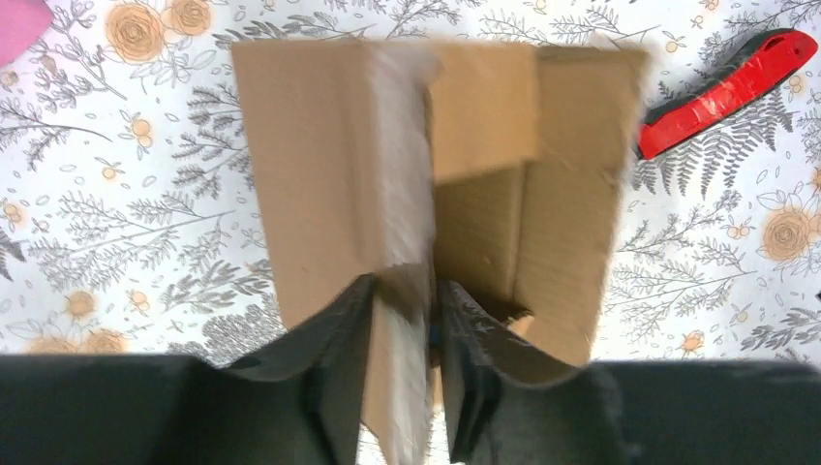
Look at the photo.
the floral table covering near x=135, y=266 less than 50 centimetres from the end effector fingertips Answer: Yep
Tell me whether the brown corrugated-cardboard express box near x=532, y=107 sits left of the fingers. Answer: Nope
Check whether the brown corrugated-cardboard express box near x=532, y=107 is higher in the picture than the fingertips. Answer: Yep
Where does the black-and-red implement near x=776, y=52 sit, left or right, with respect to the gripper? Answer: right
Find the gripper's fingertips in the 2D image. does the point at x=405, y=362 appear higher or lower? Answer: Lower
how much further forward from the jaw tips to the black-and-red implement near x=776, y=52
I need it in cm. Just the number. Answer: 21.3
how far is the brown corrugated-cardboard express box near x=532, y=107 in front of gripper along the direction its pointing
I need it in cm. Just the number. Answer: 7.4
